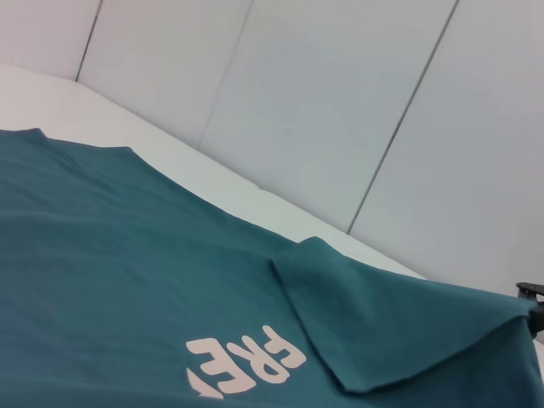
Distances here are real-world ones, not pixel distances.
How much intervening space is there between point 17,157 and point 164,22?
2.177 feet

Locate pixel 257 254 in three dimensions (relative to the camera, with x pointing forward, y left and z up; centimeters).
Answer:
(60.1, 1.0, -5.5)

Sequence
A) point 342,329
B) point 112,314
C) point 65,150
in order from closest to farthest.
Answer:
point 112,314
point 342,329
point 65,150

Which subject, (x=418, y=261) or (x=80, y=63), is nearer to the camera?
(x=418, y=261)

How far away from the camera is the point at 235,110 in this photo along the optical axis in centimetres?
108.8

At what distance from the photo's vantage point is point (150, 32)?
1.187 metres

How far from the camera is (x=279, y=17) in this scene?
1036mm

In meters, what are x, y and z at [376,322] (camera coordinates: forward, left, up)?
(0.487, -0.103, -0.108)

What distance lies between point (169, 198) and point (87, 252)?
234mm

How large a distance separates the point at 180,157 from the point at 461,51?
20.96 inches

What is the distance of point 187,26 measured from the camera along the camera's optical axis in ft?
3.742

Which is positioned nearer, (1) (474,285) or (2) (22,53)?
(1) (474,285)

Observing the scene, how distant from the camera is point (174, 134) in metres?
1.163

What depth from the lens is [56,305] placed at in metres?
0.369

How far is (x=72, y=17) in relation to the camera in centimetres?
120.5

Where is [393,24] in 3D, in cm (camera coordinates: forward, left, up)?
(92.7, -22.6, 32.6)

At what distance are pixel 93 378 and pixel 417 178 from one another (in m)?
0.716

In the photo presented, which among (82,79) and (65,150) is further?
(82,79)

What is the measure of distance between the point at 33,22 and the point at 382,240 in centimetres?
87.1

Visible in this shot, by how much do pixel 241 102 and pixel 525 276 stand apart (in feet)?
2.037

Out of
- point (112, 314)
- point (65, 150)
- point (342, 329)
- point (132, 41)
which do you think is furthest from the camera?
point (132, 41)

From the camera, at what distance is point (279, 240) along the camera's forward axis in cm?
67.9

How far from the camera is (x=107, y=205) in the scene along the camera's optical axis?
0.581 metres
